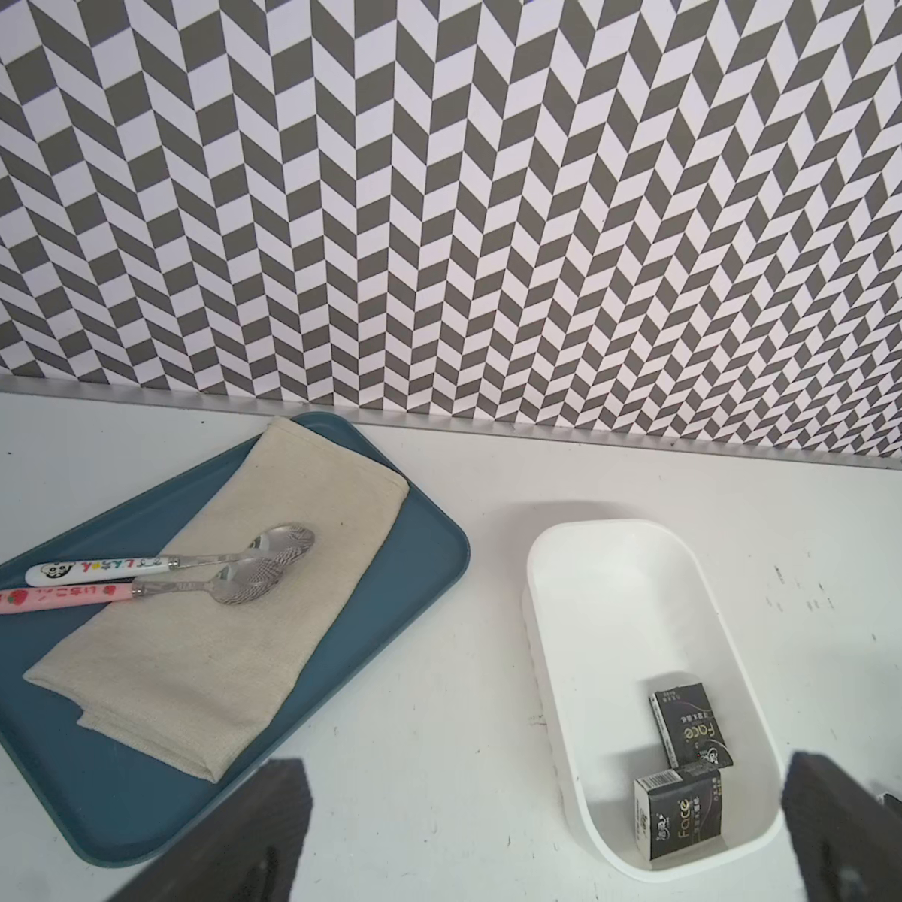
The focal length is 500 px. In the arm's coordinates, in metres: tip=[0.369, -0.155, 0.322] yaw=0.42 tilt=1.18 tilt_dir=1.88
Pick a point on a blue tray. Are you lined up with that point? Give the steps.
Blue tray: at (120, 803)
Going straight down, the gripper lands at: (374, 870)
Error right in the image ≈ -0.161 m
Error up in the image ≈ 0.029 m
Image right, in the arm's axes = (cos(yaw), sin(yaw)) = (cos(0.42), sin(0.42)) = (0.913, 0.408)
Image up, in the arm's axes = (-sin(yaw), cos(yaw)) = (-0.408, 0.913)
Move = error right × image right + error up × image up = -0.161 × (0.913, 0.408) + 0.029 × (-0.408, 0.913) = (-0.159, -0.039) m
Target = tip + move = (0.369, -0.155) + (-0.159, -0.039) = (0.210, -0.194) m
Length of the move = √((-0.159)² + (-0.039)²) = 0.164 m
Lined up (within 0.02 m)? 0.164 ≥ 0.02, so no
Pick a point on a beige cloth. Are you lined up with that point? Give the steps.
Beige cloth: at (180, 668)
Going straight down, the gripper lands at: (374, 870)
Error right in the image ≈ -0.152 m
Error up in the image ≈ 0.104 m
Image right, in the arm's axes = (cos(yaw), sin(yaw)) = (cos(0.42), sin(0.42)) = (0.913, 0.408)
Image up, in the arm's axes = (-sin(yaw), cos(yaw)) = (-0.408, 0.913)
Move = error right × image right + error up × image up = -0.152 × (0.913, 0.408) + 0.104 × (-0.408, 0.913) = (-0.181, 0.033) m
Target = tip + move = (0.369, -0.155) + (-0.181, 0.033) = (0.188, -0.122) m
Length of the move = √((-0.181)² + 0.033²) = 0.184 m
Lined up (within 0.02 m)? 0.184 ≥ 0.02, so no
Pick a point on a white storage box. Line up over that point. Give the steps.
White storage box: at (622, 615)
Going straight down, the gripper lands at: (374, 870)
Error right in the image ≈ 0.201 m
Error up in the image ≈ 0.186 m
Image right, in the arm's axes = (cos(yaw), sin(yaw)) = (cos(0.42), sin(0.42)) = (0.913, 0.408)
Image up, in the arm's axes = (-sin(yaw), cos(yaw)) = (-0.408, 0.913)
Move = error right × image right + error up × image up = 0.201 × (0.913, 0.408) + 0.186 × (-0.408, 0.913) = (0.108, 0.252) m
Target = tip + move = (0.369, -0.155) + (0.108, 0.252) = (0.477, 0.097) m
Length of the move = √(0.108² + 0.252²) = 0.274 m
Lined up before the move (within 0.02 m)? 0.274 ≥ 0.02, so no
